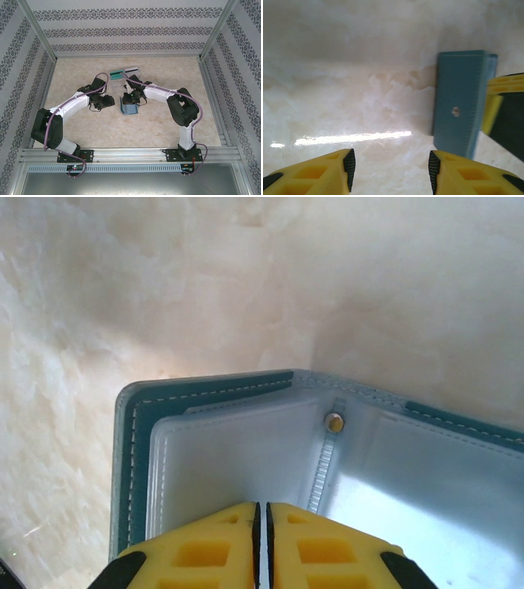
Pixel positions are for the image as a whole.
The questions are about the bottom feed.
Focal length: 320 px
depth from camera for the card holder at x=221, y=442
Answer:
about 76 millimeters
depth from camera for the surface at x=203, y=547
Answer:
about 70 millimeters
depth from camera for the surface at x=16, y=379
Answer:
about 233 millimeters
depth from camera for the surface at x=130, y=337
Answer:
about 161 millimeters
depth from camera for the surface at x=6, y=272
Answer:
about 210 millimeters
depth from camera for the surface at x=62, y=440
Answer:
about 218 millimeters
